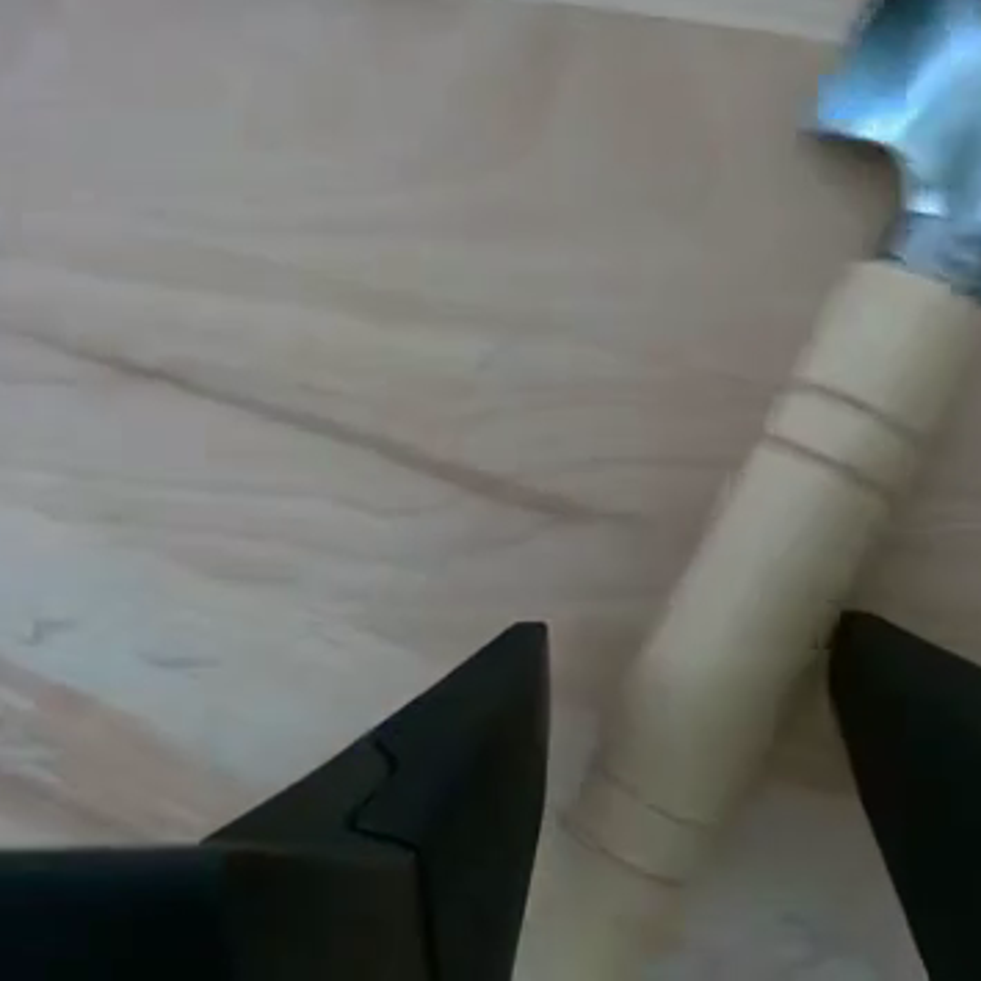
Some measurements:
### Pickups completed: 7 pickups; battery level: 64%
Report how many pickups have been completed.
7 pickups have been completed.

### vertical offset of the point at (874, 426) from the tool axis in the gripper's own frame?
up by 29 millimeters

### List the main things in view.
Gripper jaws, a handled tool, a surface

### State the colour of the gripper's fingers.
The gripper's fingers are black.

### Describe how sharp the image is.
Blurry and soft

